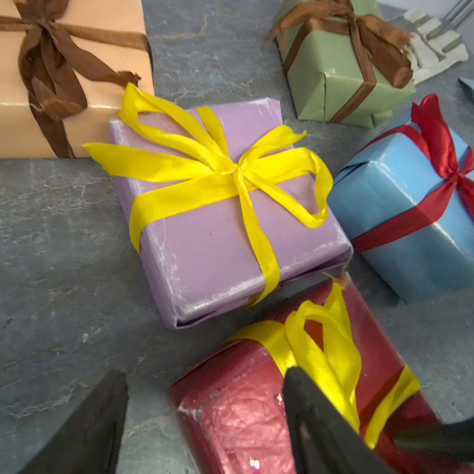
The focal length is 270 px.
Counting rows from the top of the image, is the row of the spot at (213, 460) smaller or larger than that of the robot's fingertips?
Larger
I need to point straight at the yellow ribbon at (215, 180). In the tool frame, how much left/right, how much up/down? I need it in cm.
Right: 1.1 cm, then up: 3.8 cm
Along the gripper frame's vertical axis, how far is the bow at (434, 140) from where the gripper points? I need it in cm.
Up: 4.9 cm
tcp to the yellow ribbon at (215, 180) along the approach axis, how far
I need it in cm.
10.8 cm
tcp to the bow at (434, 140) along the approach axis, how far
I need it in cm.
19.2 cm
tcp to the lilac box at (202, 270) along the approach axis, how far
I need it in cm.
6.6 cm
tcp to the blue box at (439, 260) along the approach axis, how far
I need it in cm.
13.1 cm
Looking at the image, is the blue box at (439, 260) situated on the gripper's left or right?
Right
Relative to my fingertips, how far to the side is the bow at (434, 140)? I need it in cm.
Right: 21.7 cm
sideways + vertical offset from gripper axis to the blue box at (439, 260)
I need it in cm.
Right: 20.7 cm, then down: 3.5 cm
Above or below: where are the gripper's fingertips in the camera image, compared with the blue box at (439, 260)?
Below
